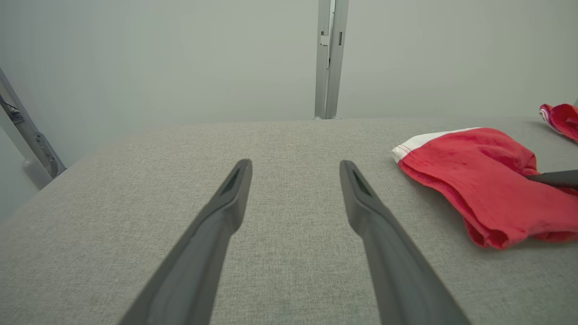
- Find the distance between the spot at pixel (312, 104) and the camera. [metres] A rough figure will do. Just the number.
= 0.75
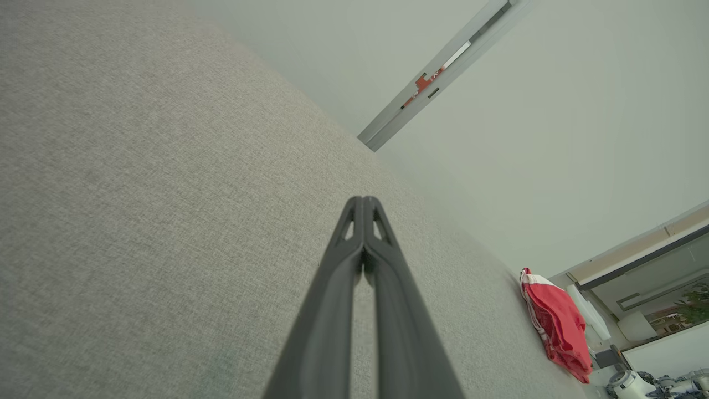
- Find the distance between the spot at pixel (227, 164) and the camera. [metres] A rough figure will do. Just the number.
= 0.24
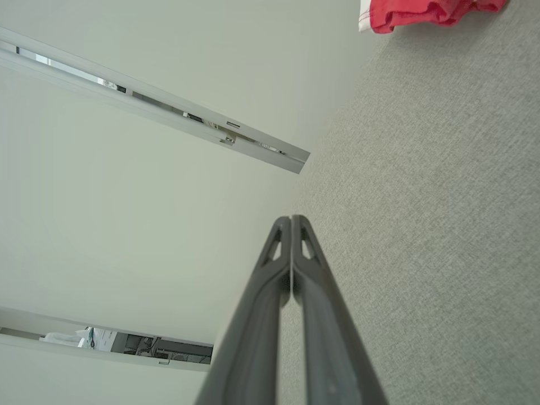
- Find the distance between the spot at pixel (257, 200) and the camera. [metres] A rough figure will do. Just the number.
= 0.90
